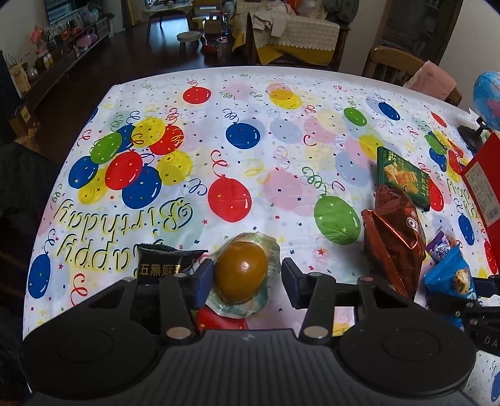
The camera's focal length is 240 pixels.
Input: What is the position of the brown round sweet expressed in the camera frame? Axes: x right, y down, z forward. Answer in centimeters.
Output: (-0.4, 4.0, 14.0)
